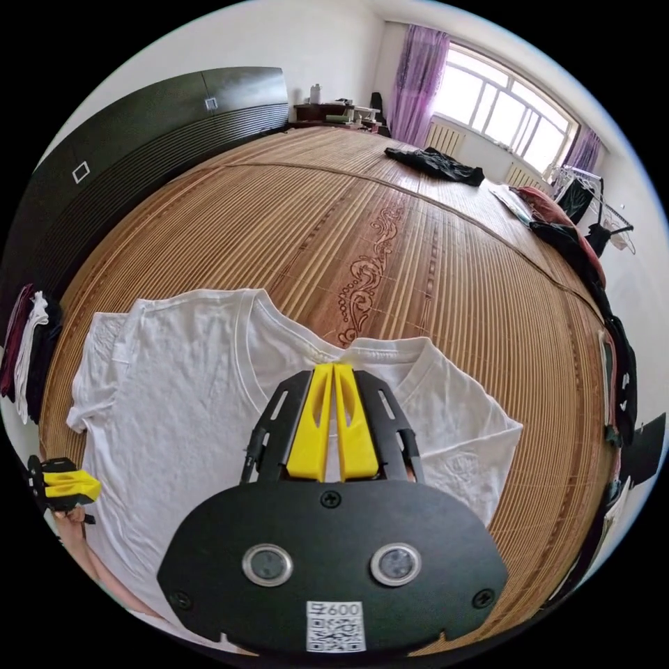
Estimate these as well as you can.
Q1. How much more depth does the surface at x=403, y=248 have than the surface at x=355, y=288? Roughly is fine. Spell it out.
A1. five centimetres

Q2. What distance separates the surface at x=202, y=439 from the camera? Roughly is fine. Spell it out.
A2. twenty-one centimetres

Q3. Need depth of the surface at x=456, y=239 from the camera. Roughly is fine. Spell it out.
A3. forty-one centimetres

